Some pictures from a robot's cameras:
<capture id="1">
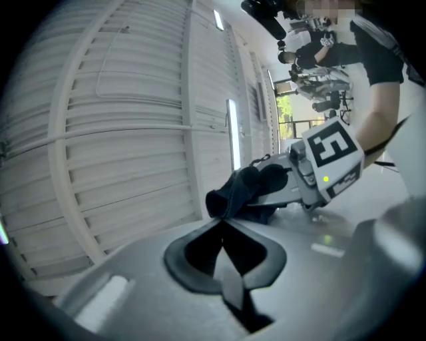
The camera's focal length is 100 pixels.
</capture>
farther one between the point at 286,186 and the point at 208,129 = point at 208,129
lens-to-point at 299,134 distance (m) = 3.8
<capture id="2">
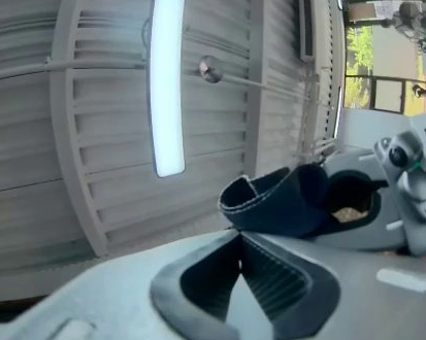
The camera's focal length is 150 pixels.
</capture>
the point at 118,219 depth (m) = 1.2
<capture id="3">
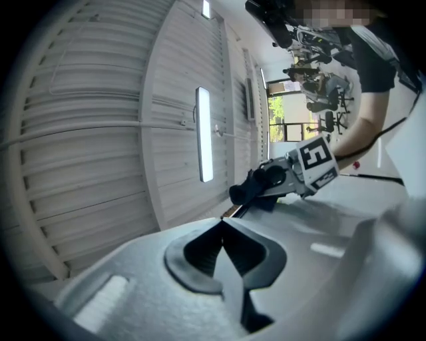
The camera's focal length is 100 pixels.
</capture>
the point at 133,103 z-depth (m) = 0.7
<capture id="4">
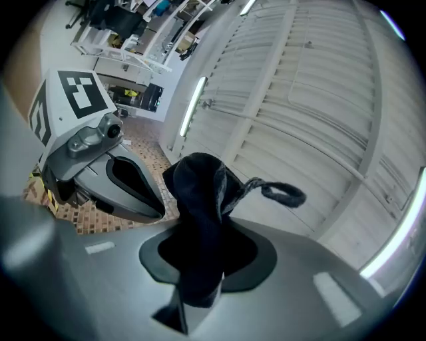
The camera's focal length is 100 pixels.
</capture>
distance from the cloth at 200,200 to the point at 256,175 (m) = 1.2
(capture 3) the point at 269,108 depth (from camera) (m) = 4.1
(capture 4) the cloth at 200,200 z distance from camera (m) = 0.1
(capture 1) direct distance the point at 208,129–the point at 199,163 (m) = 0.6
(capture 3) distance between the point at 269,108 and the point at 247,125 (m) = 2.7
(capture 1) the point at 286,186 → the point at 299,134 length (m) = 5.6
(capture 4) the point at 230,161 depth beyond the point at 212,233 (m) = 1.3
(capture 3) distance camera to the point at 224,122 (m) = 2.0
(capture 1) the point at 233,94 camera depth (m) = 2.0
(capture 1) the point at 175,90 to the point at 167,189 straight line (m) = 1.3
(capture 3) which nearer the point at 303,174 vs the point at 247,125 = point at 303,174
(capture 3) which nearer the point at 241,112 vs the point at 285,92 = point at 241,112
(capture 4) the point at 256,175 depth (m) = 1.2
